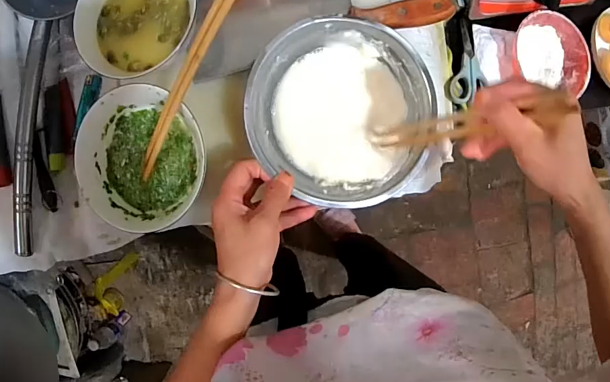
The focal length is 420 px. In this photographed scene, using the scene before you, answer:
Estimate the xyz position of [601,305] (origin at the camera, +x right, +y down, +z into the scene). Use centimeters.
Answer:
(24.2, 10.9, 27.4)

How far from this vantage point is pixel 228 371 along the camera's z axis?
0.997 ft

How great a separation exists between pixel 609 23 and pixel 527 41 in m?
0.199

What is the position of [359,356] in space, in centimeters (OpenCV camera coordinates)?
(4.2, 14.4, 33.8)

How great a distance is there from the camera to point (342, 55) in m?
0.410

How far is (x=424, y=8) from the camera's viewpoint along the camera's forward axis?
1.338 feet

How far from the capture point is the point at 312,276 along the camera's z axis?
50.61 inches

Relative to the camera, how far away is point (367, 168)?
42.3 centimetres

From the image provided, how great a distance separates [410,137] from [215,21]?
0.728ft

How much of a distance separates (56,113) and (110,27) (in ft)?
0.416

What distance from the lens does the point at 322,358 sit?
1.115ft

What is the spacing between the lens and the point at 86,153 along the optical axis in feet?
1.227

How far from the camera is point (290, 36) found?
1.230 ft

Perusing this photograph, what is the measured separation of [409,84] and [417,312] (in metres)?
0.227

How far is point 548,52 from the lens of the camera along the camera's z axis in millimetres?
578

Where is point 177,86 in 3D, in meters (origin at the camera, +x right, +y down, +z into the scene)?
(-0.117, -0.089, 0.351)
